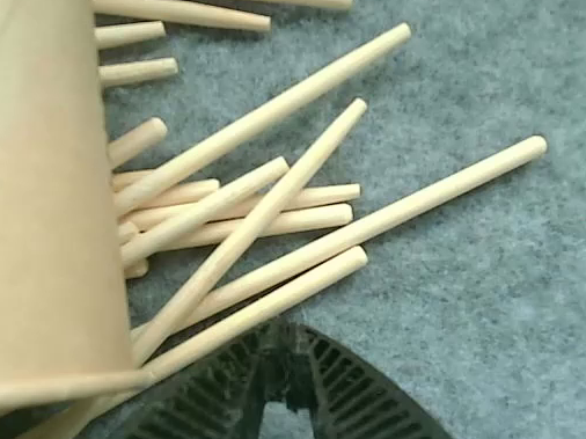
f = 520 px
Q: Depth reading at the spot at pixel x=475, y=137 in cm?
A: 14.4cm.
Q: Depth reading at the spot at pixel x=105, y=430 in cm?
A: 13.5cm.
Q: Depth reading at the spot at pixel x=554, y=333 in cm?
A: 13.4cm.
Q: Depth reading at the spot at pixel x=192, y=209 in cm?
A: 13.3cm.
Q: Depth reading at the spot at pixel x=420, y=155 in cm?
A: 14.4cm.
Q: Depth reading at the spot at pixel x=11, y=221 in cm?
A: 8.0cm.
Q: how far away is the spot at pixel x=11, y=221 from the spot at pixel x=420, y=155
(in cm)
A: 10.2cm.
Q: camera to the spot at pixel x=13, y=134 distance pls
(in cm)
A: 8.5cm.
